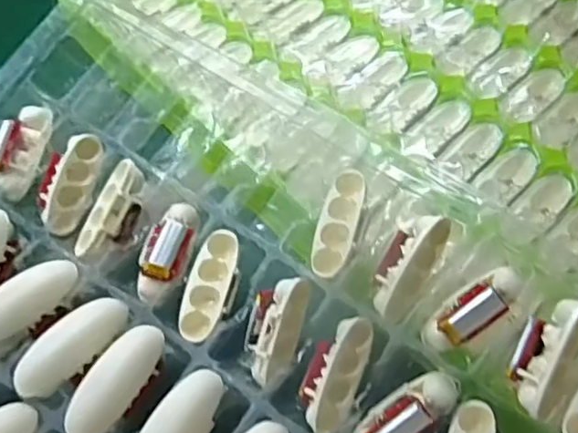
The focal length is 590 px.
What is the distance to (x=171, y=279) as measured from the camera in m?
0.363

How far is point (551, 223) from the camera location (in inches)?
14.39

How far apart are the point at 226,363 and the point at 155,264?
2.76 inches

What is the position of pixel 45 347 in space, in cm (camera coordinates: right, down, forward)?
(-12.9, 7.3, 34.5)

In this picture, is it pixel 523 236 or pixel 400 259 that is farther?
pixel 523 236

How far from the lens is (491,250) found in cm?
36.9

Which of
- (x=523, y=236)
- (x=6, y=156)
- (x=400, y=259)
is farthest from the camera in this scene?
(x=6, y=156)

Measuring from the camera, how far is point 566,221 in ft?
1.206

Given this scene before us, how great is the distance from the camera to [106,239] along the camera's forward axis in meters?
0.378

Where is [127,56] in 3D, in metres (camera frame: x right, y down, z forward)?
(-0.107, -0.109, 0.447)

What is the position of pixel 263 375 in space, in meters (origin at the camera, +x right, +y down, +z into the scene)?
(-0.012, 0.088, 0.326)

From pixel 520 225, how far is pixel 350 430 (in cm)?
17.4

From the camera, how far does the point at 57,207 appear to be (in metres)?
0.404

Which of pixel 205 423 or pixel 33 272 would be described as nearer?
pixel 205 423

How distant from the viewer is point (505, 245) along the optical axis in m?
0.367

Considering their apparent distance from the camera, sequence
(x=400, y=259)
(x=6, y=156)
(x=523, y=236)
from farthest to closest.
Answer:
1. (x=6, y=156)
2. (x=523, y=236)
3. (x=400, y=259)

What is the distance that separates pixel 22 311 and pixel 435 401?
0.808 feet

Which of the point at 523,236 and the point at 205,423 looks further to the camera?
the point at 523,236

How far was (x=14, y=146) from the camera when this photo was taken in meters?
0.424

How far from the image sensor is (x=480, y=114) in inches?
16.49

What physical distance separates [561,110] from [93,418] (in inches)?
14.42

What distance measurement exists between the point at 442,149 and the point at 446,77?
6.0 centimetres
